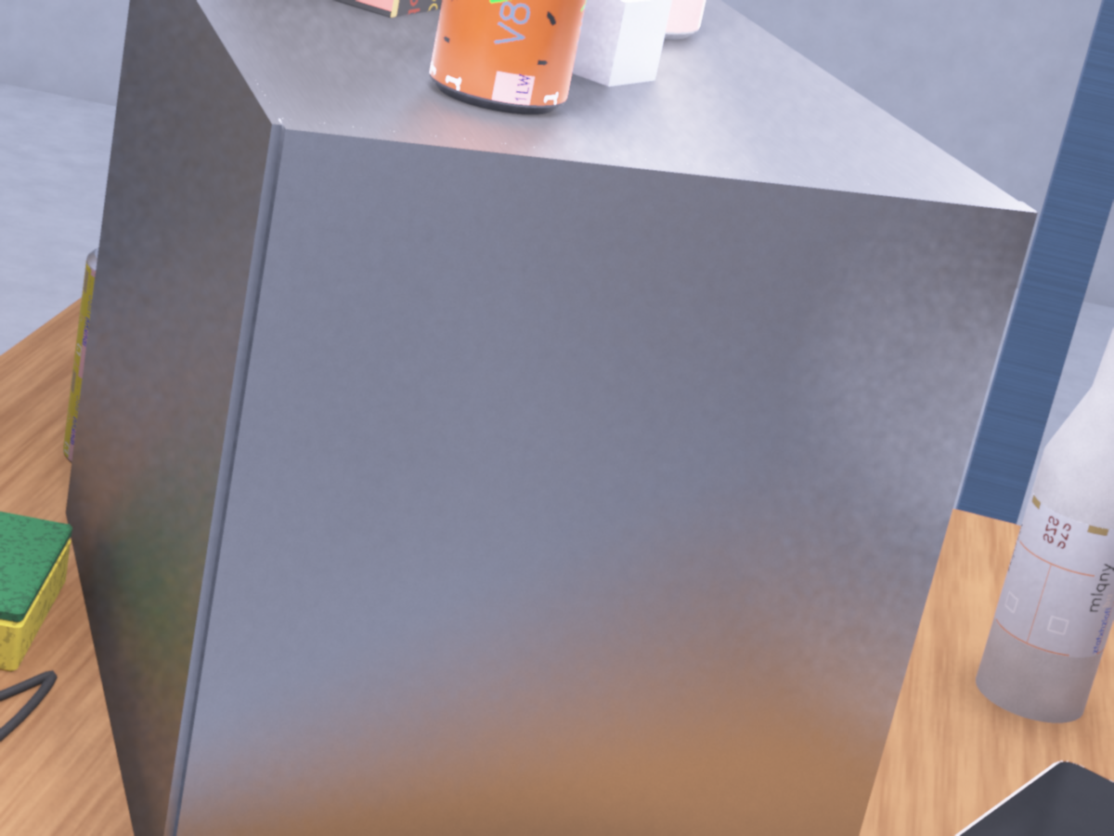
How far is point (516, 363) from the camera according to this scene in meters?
0.799

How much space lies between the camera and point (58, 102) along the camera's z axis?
14.381 feet

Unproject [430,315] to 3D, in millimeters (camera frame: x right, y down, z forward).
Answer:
(-45, -36, 781)

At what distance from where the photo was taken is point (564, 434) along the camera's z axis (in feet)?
2.680

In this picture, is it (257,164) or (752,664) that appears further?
(752,664)

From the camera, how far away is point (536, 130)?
0.805 meters

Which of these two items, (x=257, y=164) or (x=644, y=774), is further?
(x=644, y=774)

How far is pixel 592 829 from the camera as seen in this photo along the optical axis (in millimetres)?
896

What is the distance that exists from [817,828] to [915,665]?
286 millimetres

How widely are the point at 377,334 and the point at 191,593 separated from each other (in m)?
0.128

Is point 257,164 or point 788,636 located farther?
point 788,636

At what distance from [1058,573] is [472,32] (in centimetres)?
49.3

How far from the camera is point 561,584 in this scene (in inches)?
33.20

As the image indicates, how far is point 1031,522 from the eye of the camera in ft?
3.770

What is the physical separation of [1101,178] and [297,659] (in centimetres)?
232.7

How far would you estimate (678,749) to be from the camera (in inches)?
35.11

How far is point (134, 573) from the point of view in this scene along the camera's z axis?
0.949 metres

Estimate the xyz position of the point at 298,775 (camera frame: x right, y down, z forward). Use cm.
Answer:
(-9.9, 13.7, 84.4)

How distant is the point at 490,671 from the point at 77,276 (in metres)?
2.753

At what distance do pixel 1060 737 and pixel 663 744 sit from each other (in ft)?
1.143

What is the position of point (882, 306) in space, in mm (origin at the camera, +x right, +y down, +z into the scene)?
(124, -42, 834)
